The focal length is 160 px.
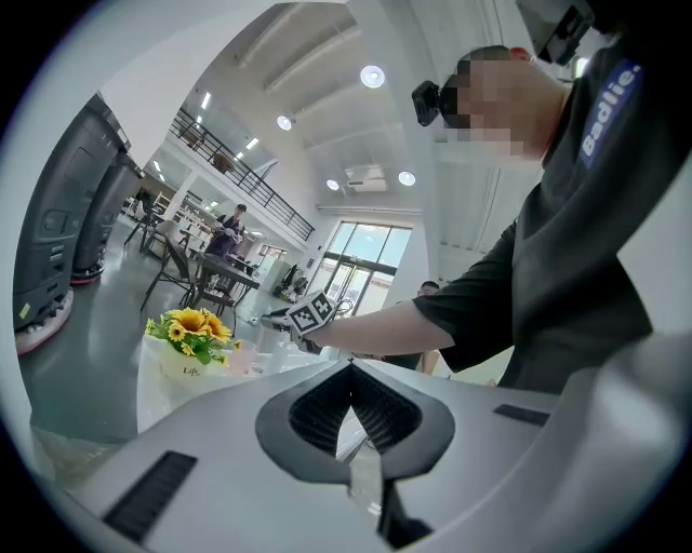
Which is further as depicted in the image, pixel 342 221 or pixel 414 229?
pixel 342 221

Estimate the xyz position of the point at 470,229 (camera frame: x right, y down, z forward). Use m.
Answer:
(1.845, -0.721, 2.069)

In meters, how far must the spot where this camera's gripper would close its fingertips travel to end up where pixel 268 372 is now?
0.599

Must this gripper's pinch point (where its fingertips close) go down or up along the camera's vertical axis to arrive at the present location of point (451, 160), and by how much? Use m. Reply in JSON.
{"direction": "up", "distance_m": 1.170}

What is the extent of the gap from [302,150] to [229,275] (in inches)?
263.63

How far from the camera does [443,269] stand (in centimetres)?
364.2

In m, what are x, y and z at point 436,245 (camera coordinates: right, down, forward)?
(1.480, -0.532, 2.524)

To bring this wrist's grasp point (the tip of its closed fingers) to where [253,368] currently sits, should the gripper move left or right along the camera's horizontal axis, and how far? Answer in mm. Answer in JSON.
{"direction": "left", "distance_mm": 344}

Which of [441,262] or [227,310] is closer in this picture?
[227,310]

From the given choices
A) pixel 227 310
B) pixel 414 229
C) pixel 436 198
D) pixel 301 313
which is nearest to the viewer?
pixel 301 313

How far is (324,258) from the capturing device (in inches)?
267.24

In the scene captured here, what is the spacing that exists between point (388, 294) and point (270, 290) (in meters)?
4.313

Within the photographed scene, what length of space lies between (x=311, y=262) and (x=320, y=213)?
100.88 inches

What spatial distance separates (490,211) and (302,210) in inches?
260.82

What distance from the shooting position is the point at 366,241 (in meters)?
6.304

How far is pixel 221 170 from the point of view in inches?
155.41

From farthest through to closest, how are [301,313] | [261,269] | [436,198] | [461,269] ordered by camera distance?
[261,269], [461,269], [436,198], [301,313]

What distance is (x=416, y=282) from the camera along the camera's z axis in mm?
4631

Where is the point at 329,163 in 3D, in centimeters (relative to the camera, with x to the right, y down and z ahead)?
(-73.7, -449.5, 566.6)

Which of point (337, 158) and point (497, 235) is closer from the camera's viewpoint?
point (497, 235)

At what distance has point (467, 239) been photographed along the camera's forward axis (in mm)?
2286

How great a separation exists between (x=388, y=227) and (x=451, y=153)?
504.1 centimetres

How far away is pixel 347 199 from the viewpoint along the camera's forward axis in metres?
6.615

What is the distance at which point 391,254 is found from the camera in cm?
568.9

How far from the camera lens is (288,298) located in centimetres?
572.5

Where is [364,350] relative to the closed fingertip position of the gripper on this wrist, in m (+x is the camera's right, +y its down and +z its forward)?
(0.029, 0.108, 0.232)

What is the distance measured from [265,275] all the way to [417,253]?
5.836m
